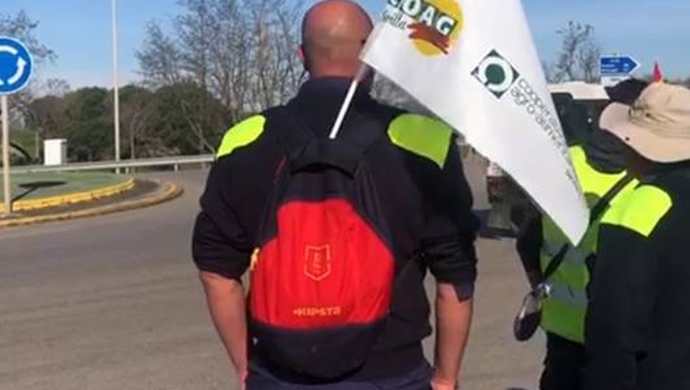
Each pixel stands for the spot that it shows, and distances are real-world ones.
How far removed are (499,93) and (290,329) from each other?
31.3 inches

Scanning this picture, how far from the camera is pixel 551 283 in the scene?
387 cm

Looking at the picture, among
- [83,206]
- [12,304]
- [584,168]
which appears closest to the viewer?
[584,168]

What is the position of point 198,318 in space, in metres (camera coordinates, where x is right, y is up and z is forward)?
(-1.24, -1.04, 8.58)

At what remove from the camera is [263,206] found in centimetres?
267

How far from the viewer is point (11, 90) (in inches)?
630

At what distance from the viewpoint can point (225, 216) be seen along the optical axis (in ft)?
8.98

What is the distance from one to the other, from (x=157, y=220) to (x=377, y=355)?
14.5 meters

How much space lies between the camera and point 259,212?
106 inches

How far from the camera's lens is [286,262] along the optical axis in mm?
2480

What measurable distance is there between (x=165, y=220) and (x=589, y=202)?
1370cm

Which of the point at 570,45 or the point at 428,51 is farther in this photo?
the point at 570,45

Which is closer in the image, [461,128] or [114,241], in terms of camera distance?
[461,128]

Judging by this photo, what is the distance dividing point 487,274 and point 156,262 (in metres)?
3.90

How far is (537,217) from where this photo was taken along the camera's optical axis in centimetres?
397

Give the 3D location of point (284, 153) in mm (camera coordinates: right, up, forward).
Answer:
(-156, 107, 2619)

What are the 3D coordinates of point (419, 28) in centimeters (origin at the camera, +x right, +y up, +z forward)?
(19, 43, 258)

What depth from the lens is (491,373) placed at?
6.73 m

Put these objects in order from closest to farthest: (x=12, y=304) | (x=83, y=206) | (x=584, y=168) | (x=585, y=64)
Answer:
(x=584, y=168) < (x=12, y=304) < (x=83, y=206) < (x=585, y=64)

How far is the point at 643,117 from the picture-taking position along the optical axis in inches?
121

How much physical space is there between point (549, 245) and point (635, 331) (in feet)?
3.66

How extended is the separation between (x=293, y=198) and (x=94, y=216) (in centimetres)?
1556
